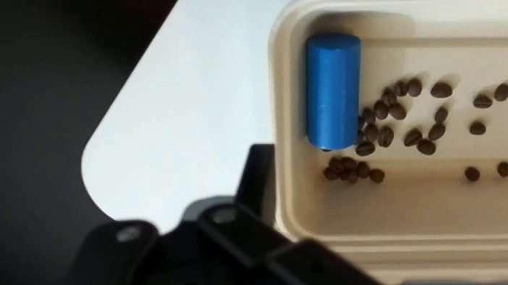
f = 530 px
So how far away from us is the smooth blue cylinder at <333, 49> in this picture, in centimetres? roughly 27.6 centimetres
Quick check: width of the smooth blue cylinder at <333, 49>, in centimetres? roughly 2.9 centimetres
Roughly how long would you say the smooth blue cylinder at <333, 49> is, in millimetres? roughly 64 millimetres
